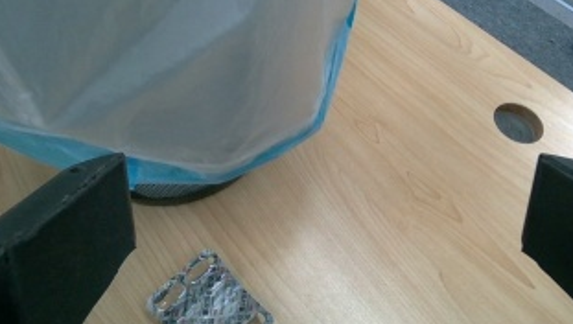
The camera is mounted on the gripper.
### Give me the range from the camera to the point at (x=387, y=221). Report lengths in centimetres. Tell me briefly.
34.0 cm.

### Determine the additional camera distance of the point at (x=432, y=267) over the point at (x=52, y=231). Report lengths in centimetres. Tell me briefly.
by 25.9 cm

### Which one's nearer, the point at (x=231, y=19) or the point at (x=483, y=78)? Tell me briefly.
The point at (x=231, y=19) is nearer.

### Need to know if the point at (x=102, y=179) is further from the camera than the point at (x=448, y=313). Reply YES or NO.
NO

